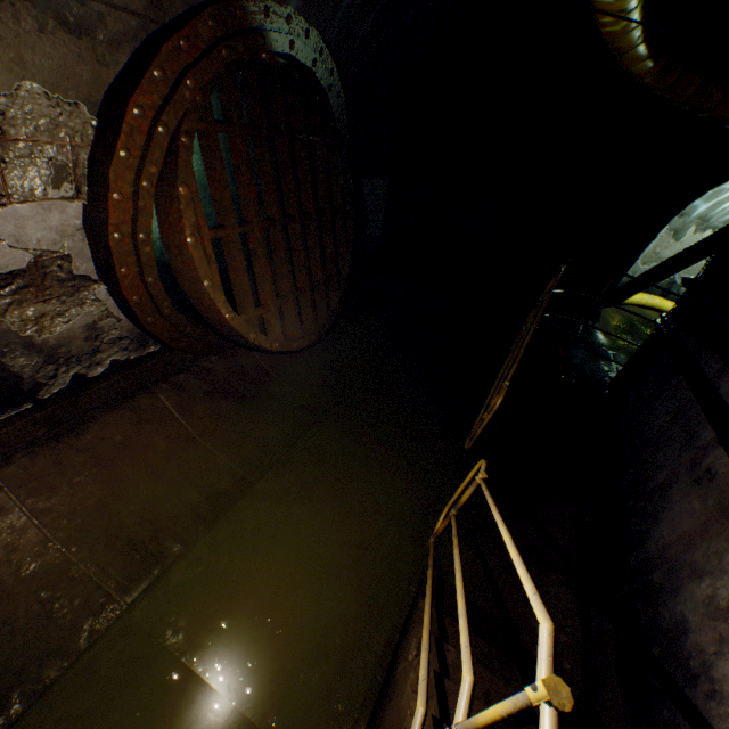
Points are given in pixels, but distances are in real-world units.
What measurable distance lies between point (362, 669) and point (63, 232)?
3646 mm

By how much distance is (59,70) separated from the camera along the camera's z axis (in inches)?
75.8

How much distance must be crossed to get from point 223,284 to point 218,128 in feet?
7.73

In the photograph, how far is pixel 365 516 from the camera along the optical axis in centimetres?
363

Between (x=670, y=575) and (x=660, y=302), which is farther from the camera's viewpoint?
(x=660, y=302)

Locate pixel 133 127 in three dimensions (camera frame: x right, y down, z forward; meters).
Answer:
(-1.39, -1.43, 2.19)

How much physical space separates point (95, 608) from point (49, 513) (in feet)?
2.52

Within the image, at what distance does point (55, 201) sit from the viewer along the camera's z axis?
7.32 ft

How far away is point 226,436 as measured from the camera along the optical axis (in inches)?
145

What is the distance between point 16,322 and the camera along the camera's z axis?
238cm

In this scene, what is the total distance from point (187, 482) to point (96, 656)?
4.02 feet

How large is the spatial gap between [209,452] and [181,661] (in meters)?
1.58

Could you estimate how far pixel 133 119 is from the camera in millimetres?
2172

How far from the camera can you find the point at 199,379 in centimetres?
388

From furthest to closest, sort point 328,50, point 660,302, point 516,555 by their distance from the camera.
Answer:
1. point 660,302
2. point 328,50
3. point 516,555

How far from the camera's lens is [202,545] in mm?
3002

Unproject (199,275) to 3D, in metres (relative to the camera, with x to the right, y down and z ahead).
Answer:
(-1.18, -0.64, 2.61)

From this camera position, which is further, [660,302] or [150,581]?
[660,302]

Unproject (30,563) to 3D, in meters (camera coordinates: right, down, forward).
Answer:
(-2.23, 1.32, 2.43)

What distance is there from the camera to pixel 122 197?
231 cm

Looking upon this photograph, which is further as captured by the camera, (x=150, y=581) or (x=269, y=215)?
(x=269, y=215)

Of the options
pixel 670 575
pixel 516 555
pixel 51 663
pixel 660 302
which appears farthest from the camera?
pixel 660 302

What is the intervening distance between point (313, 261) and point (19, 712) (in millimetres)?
3926
